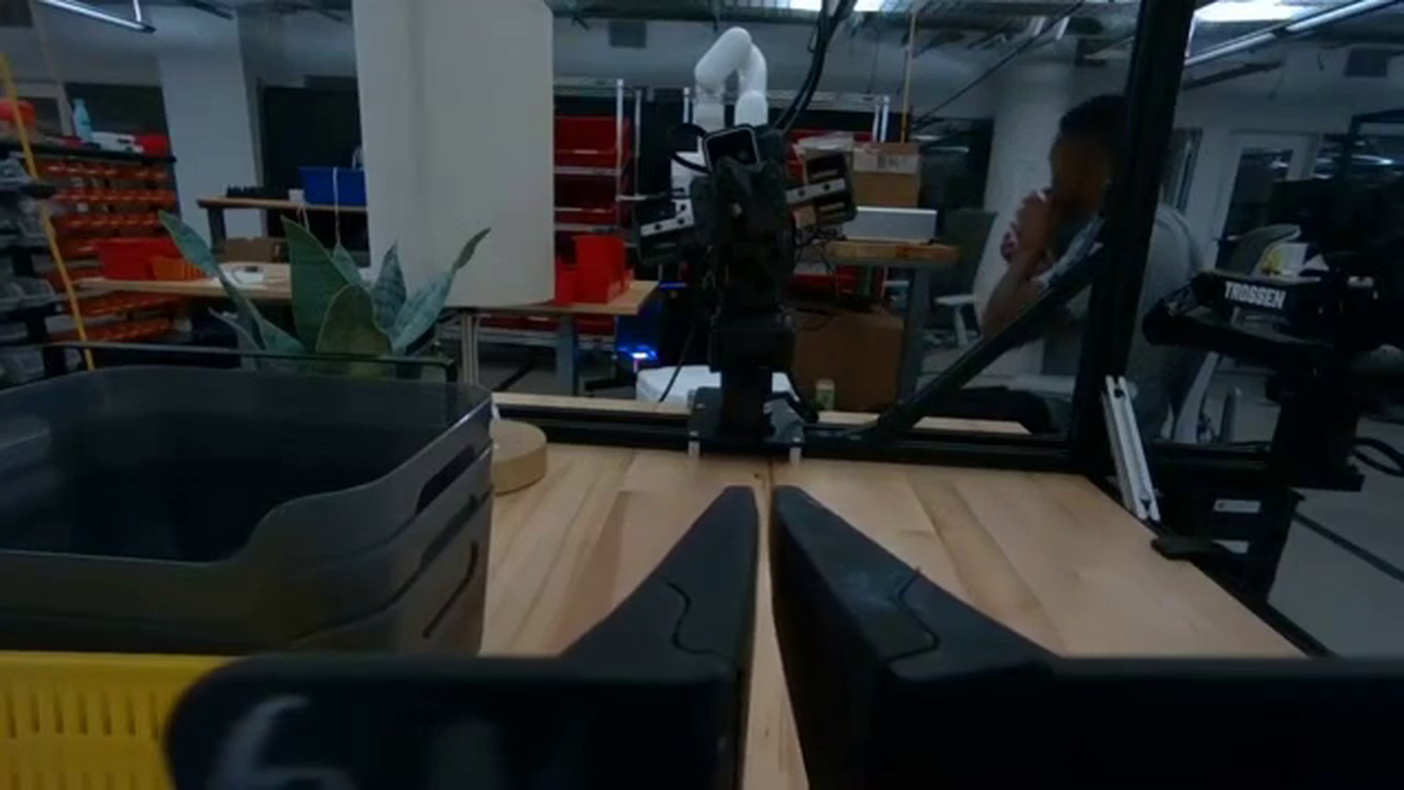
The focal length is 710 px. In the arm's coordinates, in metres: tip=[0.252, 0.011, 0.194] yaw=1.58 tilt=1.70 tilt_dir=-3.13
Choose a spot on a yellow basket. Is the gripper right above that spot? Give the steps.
Yellow basket: at (84, 701)
Spot straight below the gripper: below the picture
Gap right in the picture ≈ -0.195 m
Gap up in the picture ≈ 0.088 m
Picture right, in the arm's axes = (cos(yaw), sin(yaw)) = (cos(1.58), sin(1.58)) = (-0.009, 1.000)
Picture up, in the arm's axes = (-sin(yaw), cos(yaw)) = (-1.000, -0.009)
Move = gap right × picture right + gap up × picture up = -0.195 × (-0.009, 1.000) + 0.088 × (-1.000, -0.009) = (-0.086, -0.196) m
Goal = tip + move = (0.252, 0.011) + (-0.086, -0.196) = (0.166, -0.185) m
Length of the move = √((-0.086)² + (-0.196)²) = 0.214 m
Lined up (within 0.02 m)? 0.214 ≥ 0.02, so no
